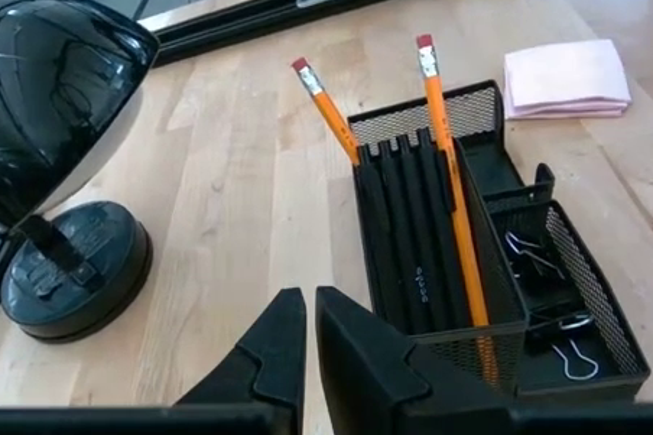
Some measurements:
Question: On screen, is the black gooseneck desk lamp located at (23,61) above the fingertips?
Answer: Yes.

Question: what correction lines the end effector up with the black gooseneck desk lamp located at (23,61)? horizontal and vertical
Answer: Shift 11.7 cm left and 5.1 cm up.

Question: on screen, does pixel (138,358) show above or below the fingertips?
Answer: Pixel (138,358) appears below the fingertips in the photo.

